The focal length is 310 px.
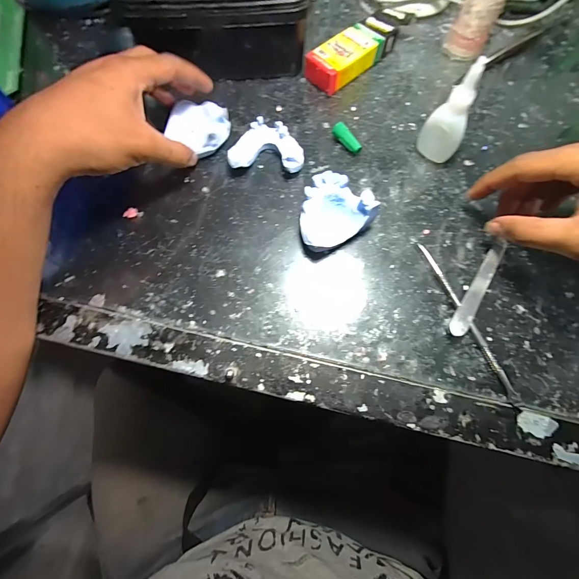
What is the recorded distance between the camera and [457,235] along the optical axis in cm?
27.3

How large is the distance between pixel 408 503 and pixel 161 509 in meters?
0.345

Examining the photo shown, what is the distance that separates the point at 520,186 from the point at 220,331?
0.262m

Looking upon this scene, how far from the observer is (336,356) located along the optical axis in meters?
0.241

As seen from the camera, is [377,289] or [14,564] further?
[14,564]

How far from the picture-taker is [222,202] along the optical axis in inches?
11.28

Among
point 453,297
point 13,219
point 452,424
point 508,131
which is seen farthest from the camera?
point 508,131

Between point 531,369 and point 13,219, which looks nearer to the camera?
point 13,219

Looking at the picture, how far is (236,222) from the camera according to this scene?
0.280 m

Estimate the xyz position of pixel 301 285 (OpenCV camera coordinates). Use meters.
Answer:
(0.010, -0.003, 0.260)

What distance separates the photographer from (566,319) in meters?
0.245

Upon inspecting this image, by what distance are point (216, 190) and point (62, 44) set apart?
0.279m

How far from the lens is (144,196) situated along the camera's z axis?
0.288m

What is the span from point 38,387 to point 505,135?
1.288m

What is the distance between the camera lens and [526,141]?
0.308 metres

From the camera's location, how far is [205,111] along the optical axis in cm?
30.4

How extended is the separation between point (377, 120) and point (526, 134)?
14.7 centimetres

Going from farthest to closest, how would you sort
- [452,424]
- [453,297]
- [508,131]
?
[508,131], [453,297], [452,424]

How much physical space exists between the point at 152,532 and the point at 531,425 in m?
0.431

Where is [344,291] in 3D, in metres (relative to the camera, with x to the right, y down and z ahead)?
(0.045, 0.001, 0.258)

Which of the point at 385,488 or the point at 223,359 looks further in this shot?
the point at 385,488

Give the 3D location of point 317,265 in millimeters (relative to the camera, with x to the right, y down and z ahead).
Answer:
(24, -20, 265)

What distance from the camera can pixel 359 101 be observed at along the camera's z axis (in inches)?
12.90
